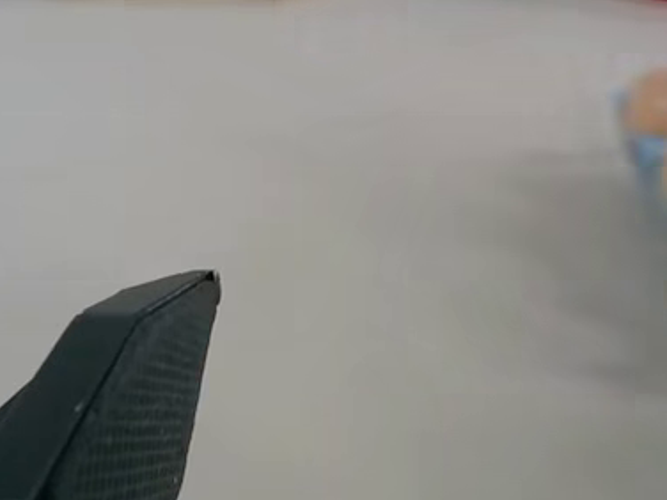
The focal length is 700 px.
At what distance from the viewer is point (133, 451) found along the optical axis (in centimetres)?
7.4

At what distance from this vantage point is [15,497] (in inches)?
2.30

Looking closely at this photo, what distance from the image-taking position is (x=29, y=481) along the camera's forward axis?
2.34 inches

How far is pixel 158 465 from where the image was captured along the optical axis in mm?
81

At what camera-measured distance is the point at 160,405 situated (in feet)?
0.27

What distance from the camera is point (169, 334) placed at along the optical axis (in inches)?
3.34

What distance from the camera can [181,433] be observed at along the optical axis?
9.0 centimetres

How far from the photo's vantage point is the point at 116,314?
78mm

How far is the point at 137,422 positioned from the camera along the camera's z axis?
2.93 inches
